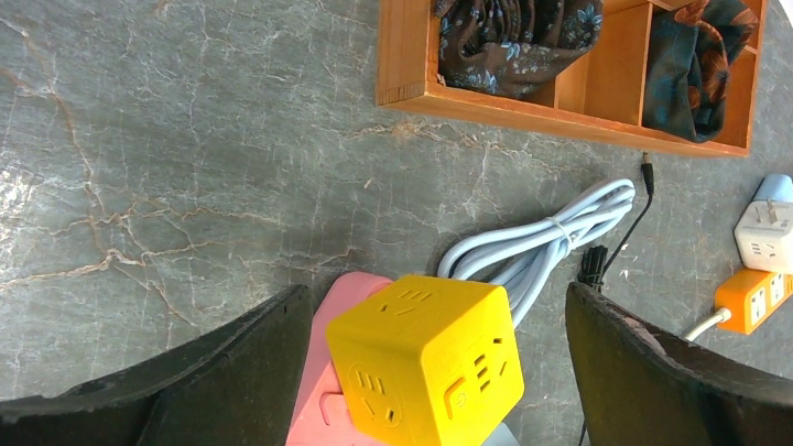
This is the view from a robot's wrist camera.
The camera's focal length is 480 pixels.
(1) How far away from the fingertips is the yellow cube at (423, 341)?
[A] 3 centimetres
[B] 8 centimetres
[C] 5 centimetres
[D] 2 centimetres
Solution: A
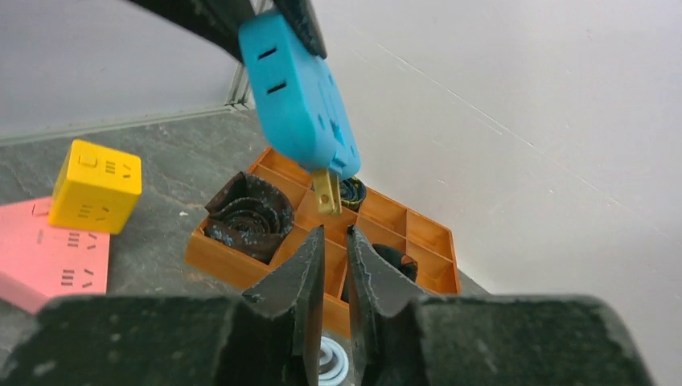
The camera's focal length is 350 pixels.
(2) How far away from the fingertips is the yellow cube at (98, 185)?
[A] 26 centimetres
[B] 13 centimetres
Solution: A
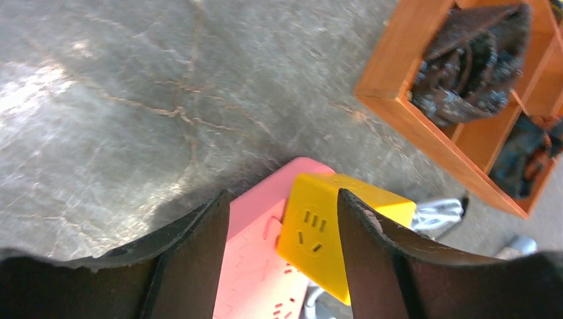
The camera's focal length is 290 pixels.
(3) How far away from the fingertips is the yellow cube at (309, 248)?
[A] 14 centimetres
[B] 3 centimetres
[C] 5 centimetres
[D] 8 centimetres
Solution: C
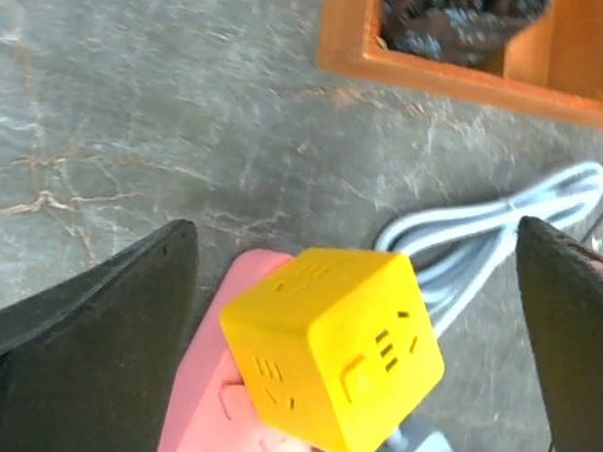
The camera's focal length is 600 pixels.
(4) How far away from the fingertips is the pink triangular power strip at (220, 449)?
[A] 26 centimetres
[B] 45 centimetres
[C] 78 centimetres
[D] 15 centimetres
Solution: D
